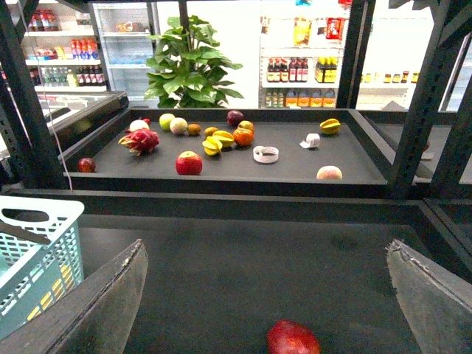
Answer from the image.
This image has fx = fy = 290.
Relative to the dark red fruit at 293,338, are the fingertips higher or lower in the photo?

In the photo, the fingertips appear higher than the dark red fruit at 293,338.

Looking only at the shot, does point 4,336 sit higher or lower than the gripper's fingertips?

In the shot, point 4,336 appears lower than the gripper's fingertips.

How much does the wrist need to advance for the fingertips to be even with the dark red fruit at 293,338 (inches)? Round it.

I'd say 8 inches.

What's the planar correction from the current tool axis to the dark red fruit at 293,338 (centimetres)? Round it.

Move the gripper 8 centimetres right and 39 centimetres down.

